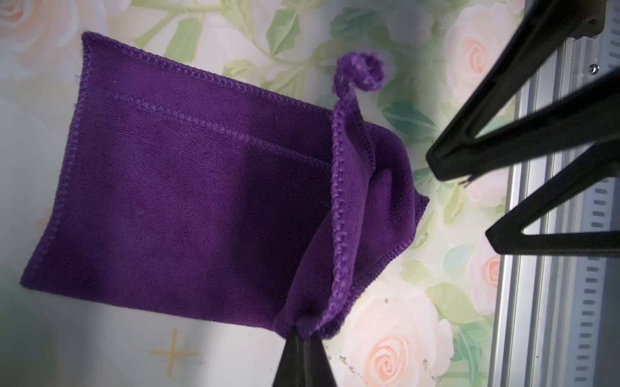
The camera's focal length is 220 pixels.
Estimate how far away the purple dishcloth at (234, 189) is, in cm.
15.0
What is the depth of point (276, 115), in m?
0.16
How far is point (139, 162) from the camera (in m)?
0.14
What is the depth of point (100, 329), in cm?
14.5
